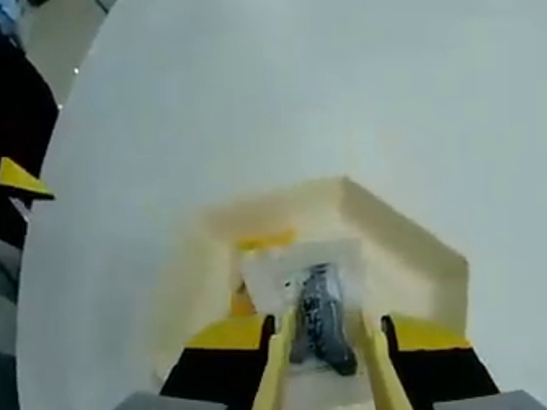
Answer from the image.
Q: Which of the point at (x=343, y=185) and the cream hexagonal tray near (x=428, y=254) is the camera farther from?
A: point at (x=343, y=185)
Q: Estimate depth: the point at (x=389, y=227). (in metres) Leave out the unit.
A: 0.243
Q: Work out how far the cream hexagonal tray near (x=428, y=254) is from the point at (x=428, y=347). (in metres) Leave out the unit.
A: 0.161
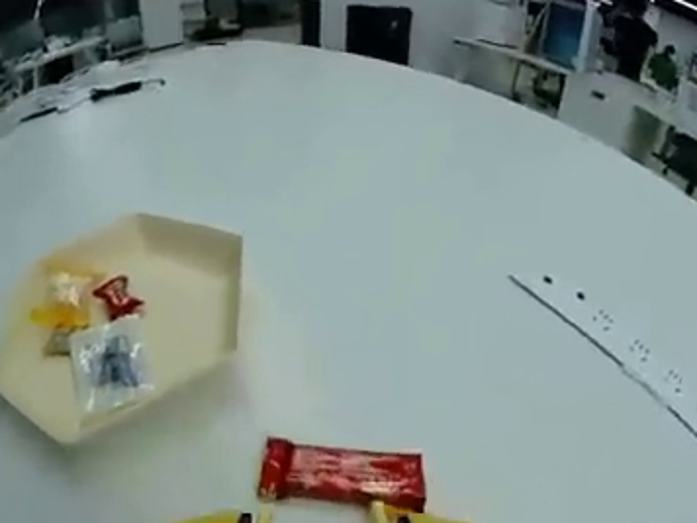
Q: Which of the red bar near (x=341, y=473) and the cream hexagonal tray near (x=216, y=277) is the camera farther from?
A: cream hexagonal tray
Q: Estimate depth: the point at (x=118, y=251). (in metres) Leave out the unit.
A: 0.331
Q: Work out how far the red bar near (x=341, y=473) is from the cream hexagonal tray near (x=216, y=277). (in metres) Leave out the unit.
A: 0.185
